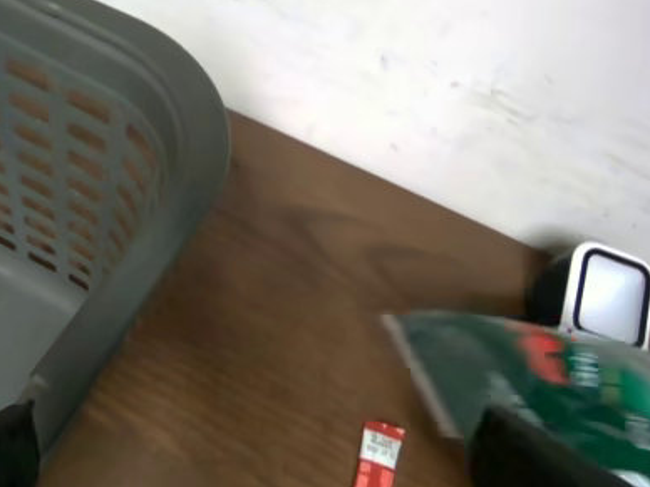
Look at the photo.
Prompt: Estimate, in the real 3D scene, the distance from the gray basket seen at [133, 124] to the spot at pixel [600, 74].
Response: 400 millimeters.

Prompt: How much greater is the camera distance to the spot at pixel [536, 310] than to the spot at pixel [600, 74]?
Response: 99 millimeters.

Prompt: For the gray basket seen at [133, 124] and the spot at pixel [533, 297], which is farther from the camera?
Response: The spot at pixel [533, 297].

